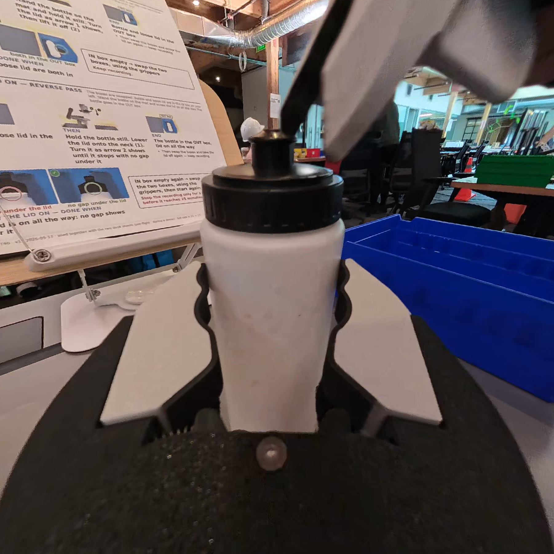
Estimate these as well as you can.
**Question:** how much further back is the wooden stand at <222, 129> compared to the white bottle at <271, 305>
Answer in a sentence.
**Answer:** It's 263 mm farther away.

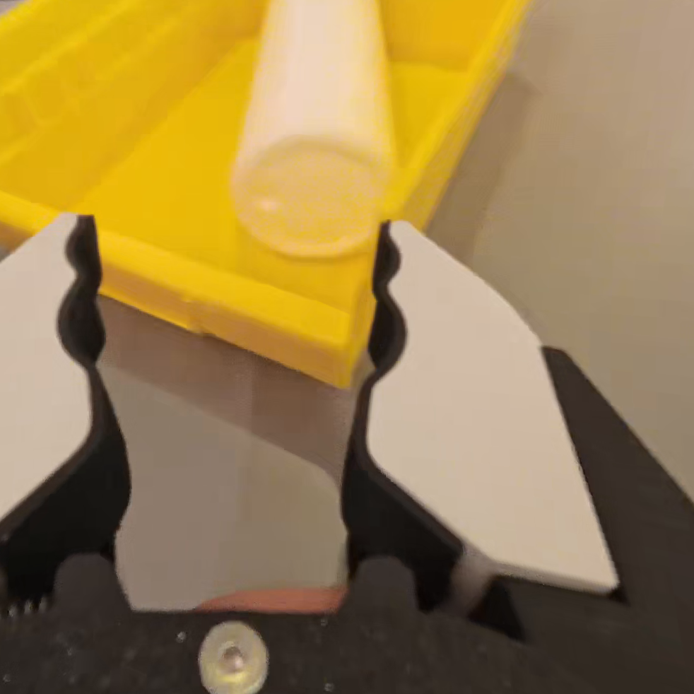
**Question:** how much further back is the spot at <79, 249> compared to the spot at <638, 580>
Answer in a sentence.
**Answer:** It's 34 mm farther away.

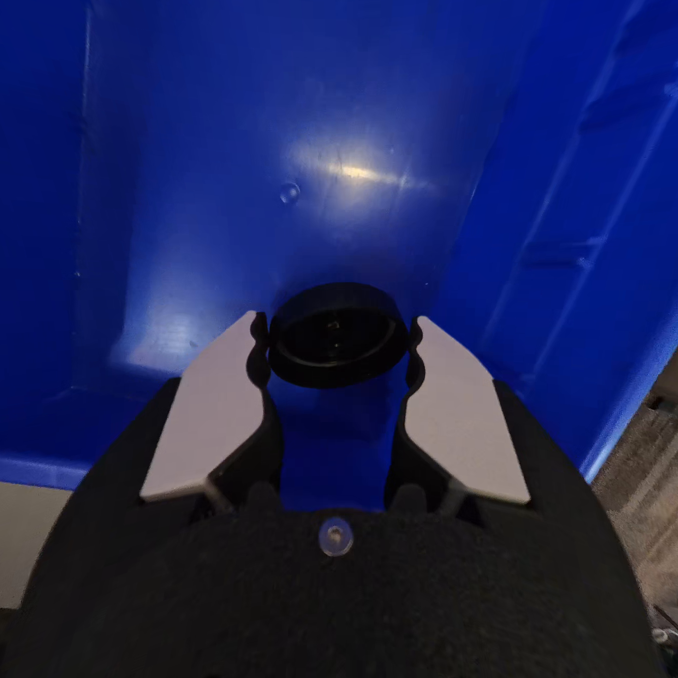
**Question:** how much further back is the blue bin at <183, 147> compared to the spot at <554, 271>
Answer in a sentence.
**Answer:** It's 34 mm farther away.

